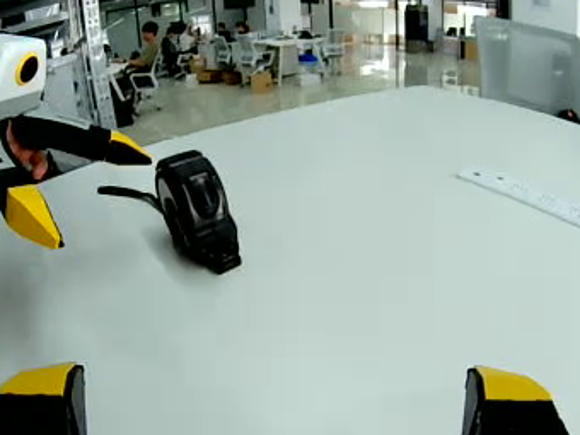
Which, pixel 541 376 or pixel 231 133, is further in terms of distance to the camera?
pixel 231 133

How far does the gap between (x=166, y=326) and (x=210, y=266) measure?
0.237 ft

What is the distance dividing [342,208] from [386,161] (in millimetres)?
152

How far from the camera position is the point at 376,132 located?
0.605 m

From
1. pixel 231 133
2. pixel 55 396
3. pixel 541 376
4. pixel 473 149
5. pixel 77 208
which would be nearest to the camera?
pixel 55 396

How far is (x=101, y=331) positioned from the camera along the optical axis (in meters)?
0.236

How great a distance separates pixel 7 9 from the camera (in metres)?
0.903

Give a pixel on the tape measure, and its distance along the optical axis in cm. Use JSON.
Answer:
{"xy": [200, 207], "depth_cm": 28.7}

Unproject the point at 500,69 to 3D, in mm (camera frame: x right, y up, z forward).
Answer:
(676, 456, 936)

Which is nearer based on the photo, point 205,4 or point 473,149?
point 473,149

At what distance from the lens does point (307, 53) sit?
4765mm

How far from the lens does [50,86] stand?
38.68 inches

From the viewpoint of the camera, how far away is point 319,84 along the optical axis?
455.7 centimetres

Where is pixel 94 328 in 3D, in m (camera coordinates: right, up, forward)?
(-0.148, -0.087, 0.239)

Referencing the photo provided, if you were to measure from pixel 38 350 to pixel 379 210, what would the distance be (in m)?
0.343

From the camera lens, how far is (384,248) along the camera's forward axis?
313 mm

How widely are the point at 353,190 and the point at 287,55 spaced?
485.6 centimetres

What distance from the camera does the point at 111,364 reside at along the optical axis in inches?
8.27
